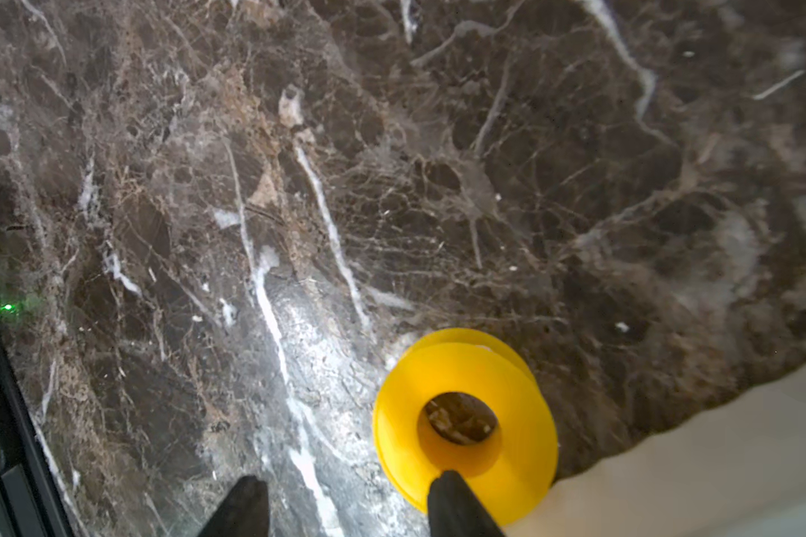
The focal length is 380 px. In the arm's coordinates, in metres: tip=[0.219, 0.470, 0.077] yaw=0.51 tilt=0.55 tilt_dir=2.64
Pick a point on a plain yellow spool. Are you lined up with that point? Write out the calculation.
Plain yellow spool: at (456, 360)
Where the gripper would land: (383, 434)
Error right in the image ≈ 0.024 m
Error up in the image ≈ 0.025 m
Image right, in the arm's axes = (cos(yaw), sin(yaw)) = (cos(0.51), sin(0.51)) = (0.873, 0.488)
Image up, in the arm's axes = (-sin(yaw), cos(yaw)) = (-0.488, 0.873)
Move = error right * image right + error up * image up = 0.024 * (0.873, 0.488) + 0.025 * (-0.488, 0.873) = (0.009, 0.034) m
Target = tip + move = (0.219, 0.470) + (0.009, 0.034) = (0.228, 0.504) m
Length of the move = sqrt(0.009^2 + 0.034^2) = 0.035 m
Lined up (within 0.02 m)? 0.035 >= 0.02, so no
